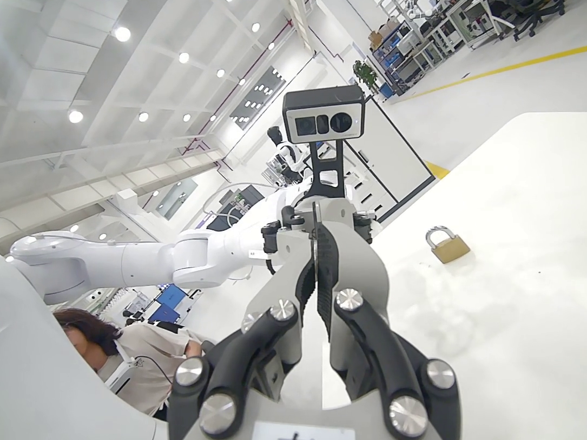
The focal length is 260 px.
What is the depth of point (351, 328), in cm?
8.2
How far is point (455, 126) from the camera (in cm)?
263.8
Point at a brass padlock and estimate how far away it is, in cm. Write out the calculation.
Pixel: (450, 248)
Opposite edges: (434, 253), (455, 235)
Apparent size = √((455 − 434)² + (253 − 235)²) = 28 px
Real size ≈ 4.0 cm
Distance from the camera = focal length × real size / apparent size = 260 × 4.0 / 28 = 37.1 cm
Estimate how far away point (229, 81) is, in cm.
581.7
